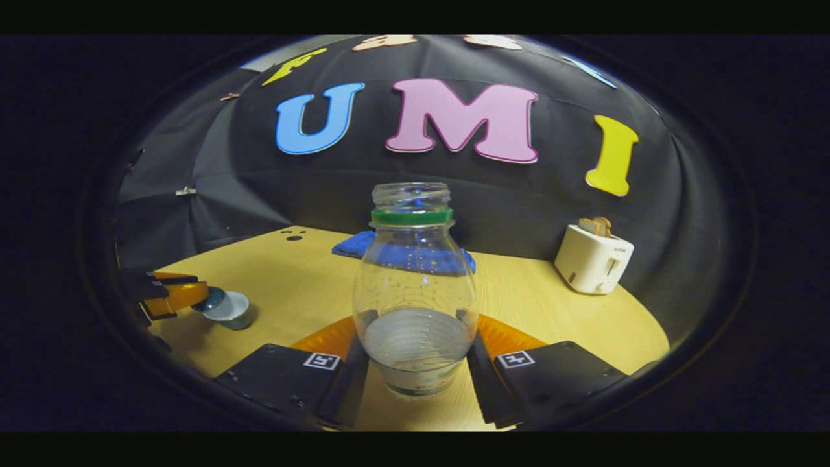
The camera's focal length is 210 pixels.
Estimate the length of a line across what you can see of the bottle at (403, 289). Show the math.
True span ≈ 6.2 cm
Edge pixels: (353, 295), (473, 282)
Span in the image = √((473 − 353)² + (295 − 282)²) = 121 px
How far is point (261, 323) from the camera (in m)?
0.242
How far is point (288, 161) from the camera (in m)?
0.600
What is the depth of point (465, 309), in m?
0.098
